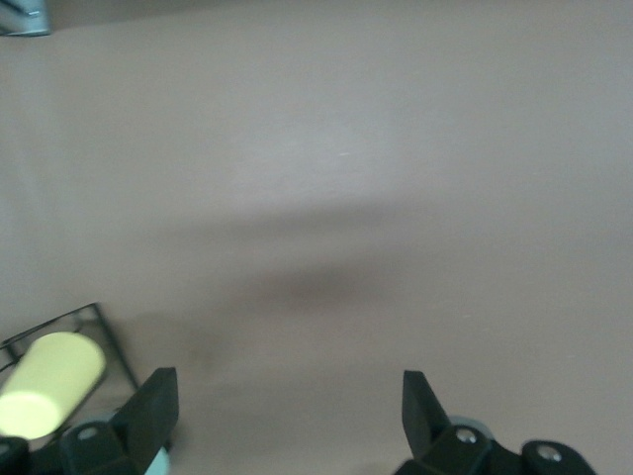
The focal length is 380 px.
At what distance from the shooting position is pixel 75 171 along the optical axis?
466 mm

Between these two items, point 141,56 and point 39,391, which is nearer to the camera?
point 39,391

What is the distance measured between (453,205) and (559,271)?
0.165m

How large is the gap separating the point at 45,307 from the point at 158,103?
0.301 metres

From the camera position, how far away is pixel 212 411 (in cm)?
51.2

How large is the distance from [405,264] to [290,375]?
210 millimetres

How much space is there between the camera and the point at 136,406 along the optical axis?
12.1 cm

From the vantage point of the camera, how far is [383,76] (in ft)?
1.485

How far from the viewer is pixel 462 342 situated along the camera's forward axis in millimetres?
500

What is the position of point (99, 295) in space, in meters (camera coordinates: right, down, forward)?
(-0.282, 0.072, 0.489)

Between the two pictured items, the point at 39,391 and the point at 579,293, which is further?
the point at 579,293

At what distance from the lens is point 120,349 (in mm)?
498

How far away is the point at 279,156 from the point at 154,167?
153 millimetres

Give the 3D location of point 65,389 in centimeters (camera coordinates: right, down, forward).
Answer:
(-24.2, 14.4, 36.2)

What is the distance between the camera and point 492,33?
17.56 inches

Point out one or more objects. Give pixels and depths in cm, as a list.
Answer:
- yellow cup (50, 386): 35.3 cm

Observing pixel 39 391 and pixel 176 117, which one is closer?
pixel 39 391

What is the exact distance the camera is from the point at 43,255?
48.1cm
